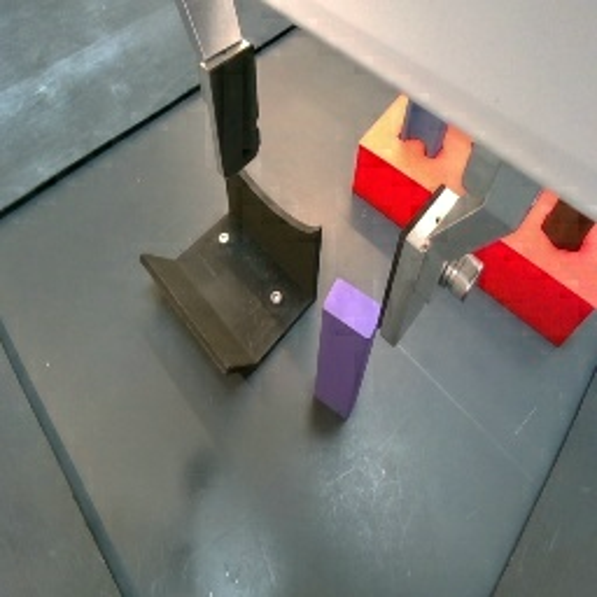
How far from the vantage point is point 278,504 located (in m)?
0.269

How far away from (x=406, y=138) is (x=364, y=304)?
0.670 feet

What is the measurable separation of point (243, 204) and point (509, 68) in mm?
302

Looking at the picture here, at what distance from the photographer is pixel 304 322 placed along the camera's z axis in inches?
13.21

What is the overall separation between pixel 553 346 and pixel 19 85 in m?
0.571

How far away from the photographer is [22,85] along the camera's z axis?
1.278 feet

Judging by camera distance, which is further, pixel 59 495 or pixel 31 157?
pixel 31 157

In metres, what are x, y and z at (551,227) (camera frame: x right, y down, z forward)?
(0.222, -0.046, 0.308)

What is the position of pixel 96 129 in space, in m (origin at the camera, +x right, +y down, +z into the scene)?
(-0.231, -0.150, 0.427)

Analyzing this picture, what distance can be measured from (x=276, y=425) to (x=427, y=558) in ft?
0.427

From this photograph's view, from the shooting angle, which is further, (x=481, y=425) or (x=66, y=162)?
(x=66, y=162)

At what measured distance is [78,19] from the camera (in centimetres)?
41.5

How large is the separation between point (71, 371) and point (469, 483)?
33.4cm

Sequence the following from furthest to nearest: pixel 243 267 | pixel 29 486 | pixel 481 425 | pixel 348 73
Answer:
1. pixel 348 73
2. pixel 243 267
3. pixel 481 425
4. pixel 29 486

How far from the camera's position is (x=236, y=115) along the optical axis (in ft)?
0.498

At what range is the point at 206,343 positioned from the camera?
284mm

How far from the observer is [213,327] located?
1.010 feet

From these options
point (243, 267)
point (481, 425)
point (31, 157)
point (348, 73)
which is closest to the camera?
point (481, 425)

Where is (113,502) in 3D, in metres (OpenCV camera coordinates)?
(-0.133, 0.114, 0.268)

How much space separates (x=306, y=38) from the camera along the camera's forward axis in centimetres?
54.9

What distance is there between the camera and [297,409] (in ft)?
0.985

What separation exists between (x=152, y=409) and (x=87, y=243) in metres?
0.165

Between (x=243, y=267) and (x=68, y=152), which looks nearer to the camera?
(x=243, y=267)
